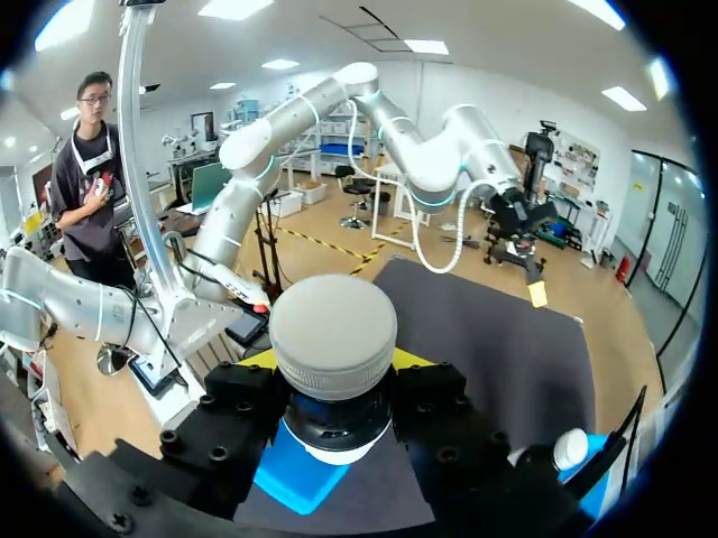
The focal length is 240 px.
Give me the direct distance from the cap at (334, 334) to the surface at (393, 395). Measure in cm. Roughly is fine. 4 centimeters.
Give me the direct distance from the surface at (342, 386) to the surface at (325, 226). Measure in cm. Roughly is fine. 257 centimeters.
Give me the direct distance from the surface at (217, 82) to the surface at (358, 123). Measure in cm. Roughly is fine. 368 centimeters.
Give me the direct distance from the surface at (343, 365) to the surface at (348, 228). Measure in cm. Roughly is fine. 255 centimeters.
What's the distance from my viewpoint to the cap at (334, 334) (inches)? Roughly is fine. 3 inches.
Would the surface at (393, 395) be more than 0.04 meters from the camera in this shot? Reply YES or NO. YES.
